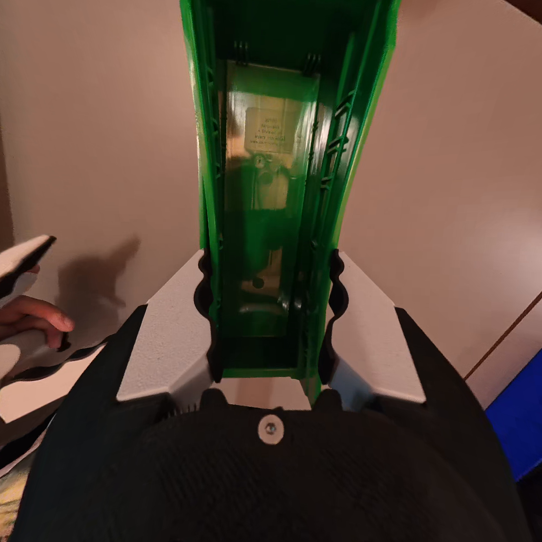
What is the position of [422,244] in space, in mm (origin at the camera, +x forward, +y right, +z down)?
(304, 203, -35)

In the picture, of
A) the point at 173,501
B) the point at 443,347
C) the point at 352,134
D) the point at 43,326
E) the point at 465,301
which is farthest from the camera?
the point at 443,347

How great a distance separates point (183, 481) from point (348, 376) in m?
0.046

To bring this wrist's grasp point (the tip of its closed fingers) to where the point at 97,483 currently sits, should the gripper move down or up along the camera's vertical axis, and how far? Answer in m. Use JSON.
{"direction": "down", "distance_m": 0.054}

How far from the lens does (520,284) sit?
0.345 m

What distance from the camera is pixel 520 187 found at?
0.923 feet

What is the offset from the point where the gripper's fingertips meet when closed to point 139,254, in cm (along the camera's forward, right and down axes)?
(12.3, -15.9, -0.6)

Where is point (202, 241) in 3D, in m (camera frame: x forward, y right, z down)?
(0.138, -0.042, -0.018)

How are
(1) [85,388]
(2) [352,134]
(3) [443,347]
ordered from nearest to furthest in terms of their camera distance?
(1) [85,388]
(2) [352,134]
(3) [443,347]

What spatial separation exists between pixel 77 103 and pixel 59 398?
254 millimetres

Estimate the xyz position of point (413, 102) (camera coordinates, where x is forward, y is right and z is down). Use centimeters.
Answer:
(23.4, 14.6, -17.3)

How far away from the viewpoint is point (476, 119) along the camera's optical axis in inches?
9.66

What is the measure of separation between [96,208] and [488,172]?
453 millimetres

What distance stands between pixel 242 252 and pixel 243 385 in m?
0.277

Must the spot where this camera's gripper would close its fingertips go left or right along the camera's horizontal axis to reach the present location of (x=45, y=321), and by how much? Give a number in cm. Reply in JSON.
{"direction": "left", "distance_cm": 22.1}

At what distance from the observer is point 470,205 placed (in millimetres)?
285

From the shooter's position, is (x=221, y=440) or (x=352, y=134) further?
(x=352, y=134)

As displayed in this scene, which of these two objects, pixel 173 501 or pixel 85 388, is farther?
pixel 85 388

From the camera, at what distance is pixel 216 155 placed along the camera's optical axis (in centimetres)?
15.2

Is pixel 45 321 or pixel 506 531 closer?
pixel 506 531

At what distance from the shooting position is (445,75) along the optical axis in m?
0.227

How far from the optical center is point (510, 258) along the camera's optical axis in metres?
0.324

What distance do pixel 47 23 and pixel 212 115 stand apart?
0.196 meters

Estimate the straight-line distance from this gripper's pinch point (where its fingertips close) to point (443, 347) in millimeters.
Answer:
402

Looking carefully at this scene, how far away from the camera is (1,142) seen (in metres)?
0.218

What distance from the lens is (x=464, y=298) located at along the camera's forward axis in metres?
0.347

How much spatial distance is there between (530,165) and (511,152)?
0.033m
